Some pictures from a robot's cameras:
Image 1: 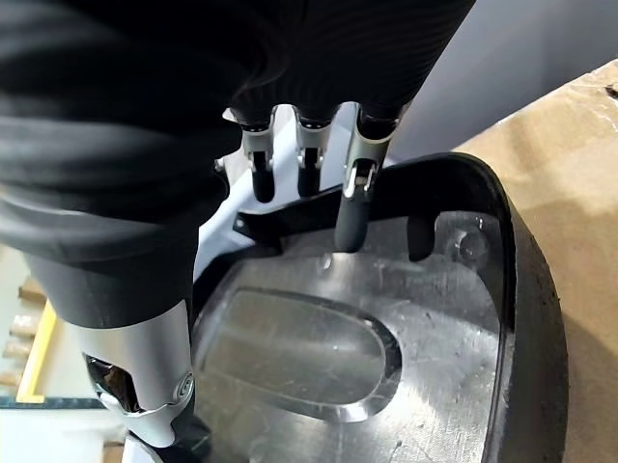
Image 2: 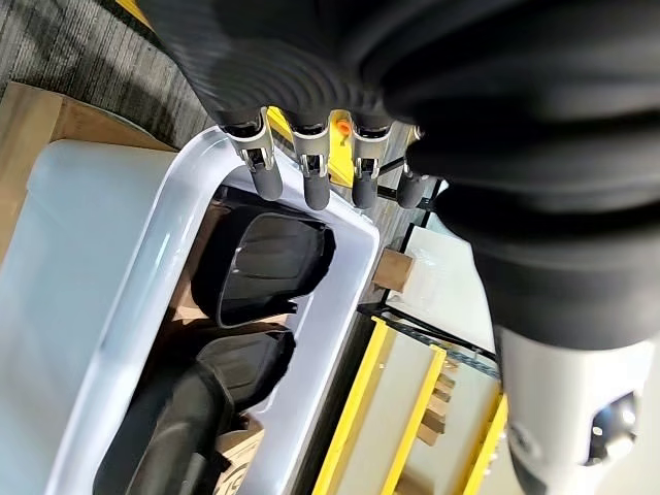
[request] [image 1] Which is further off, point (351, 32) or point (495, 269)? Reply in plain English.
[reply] Comparing how far point (351, 32) and point (495, 269) are from the camera, the farther is point (495, 269).
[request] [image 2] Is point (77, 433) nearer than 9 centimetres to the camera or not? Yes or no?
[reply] no
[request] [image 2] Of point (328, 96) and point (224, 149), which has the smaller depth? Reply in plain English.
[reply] Between point (328, 96) and point (224, 149), the one that comes first in depth is point (328, 96).
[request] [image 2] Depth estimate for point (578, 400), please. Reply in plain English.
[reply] Point (578, 400) has a depth from the camera of 6.0 centimetres.
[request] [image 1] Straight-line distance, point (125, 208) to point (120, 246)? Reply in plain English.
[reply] The segment joining point (125, 208) and point (120, 246) has a length of 0.7 centimetres.
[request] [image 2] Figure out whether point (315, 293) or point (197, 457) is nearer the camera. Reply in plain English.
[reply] Between point (197, 457) and point (315, 293), the one more in the foreground is point (197, 457).
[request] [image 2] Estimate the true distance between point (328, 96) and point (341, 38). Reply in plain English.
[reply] In the real scene, point (328, 96) and point (341, 38) are separated by 2.9 centimetres, point to point.
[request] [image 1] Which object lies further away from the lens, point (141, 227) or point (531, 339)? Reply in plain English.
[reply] Of point (141, 227) and point (531, 339), the more distant from the viewpoint is point (531, 339).
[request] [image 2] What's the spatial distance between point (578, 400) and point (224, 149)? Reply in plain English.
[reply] Going straight from point (578, 400) to point (224, 149) covers 21.7 centimetres.
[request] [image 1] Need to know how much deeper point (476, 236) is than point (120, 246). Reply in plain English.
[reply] The depth of point (476, 236) exceeds that of point (120, 246) by 8.4 centimetres.
